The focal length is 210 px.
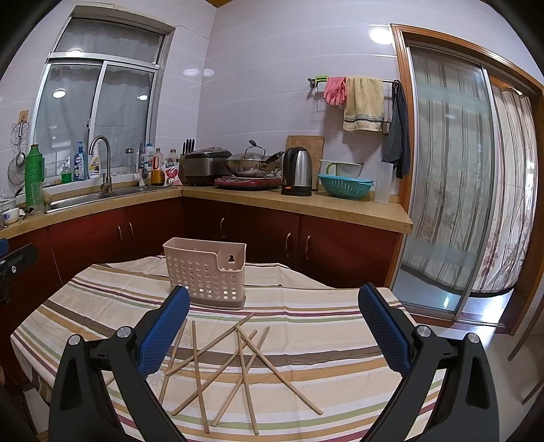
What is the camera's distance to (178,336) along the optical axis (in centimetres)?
35.0

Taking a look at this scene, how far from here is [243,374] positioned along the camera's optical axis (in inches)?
11.32

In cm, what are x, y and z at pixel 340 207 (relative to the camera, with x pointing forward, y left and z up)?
(76.3, -26.0, 8.5)

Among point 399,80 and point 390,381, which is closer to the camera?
point 390,381

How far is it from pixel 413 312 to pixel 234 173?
5.046 ft

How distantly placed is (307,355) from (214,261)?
26.6 cm

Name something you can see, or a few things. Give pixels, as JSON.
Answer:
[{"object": "glass sliding door", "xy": [449, 190]}]

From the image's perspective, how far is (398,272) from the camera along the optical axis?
4.345ft

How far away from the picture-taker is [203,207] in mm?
1058

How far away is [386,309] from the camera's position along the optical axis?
0.278ft

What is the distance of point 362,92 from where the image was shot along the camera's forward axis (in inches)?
36.35

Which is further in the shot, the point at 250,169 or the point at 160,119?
the point at 160,119

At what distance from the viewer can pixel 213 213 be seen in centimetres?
102.9

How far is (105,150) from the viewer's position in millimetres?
1070

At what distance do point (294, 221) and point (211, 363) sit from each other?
603 millimetres

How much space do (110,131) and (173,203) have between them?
96.2 cm

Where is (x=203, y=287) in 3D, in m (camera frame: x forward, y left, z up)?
(0.444, 0.157, -0.132)

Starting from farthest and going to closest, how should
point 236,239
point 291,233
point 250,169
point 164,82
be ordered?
point 164,82, point 250,169, point 236,239, point 291,233
